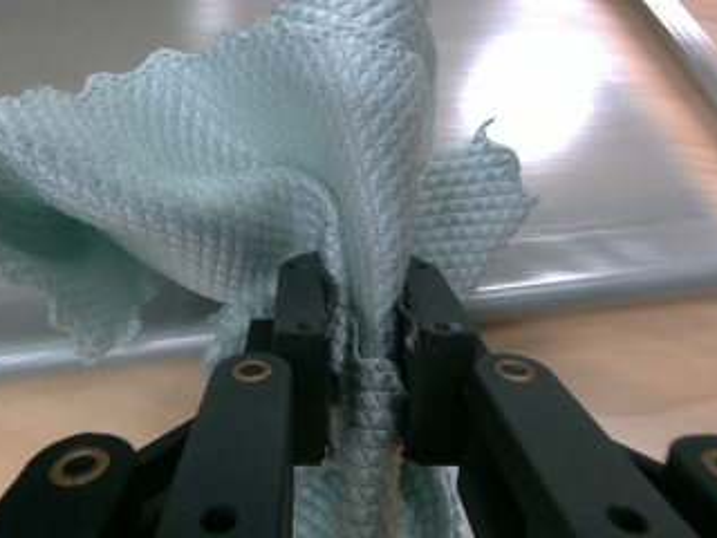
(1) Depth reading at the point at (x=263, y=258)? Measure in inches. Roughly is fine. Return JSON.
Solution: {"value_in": 4}
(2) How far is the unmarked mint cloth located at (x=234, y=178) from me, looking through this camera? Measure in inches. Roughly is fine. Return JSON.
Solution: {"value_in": 4}
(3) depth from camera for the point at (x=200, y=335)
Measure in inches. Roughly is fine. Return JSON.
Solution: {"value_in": 4}
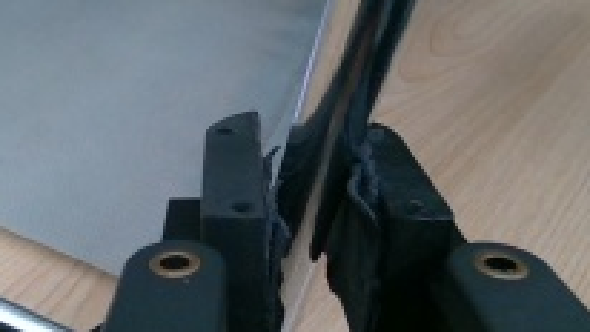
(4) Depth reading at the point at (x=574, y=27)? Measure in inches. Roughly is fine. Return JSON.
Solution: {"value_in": 13}
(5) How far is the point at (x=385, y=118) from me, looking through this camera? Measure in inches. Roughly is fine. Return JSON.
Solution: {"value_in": 10}
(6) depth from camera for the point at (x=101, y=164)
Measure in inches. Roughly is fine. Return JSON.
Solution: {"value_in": 8}
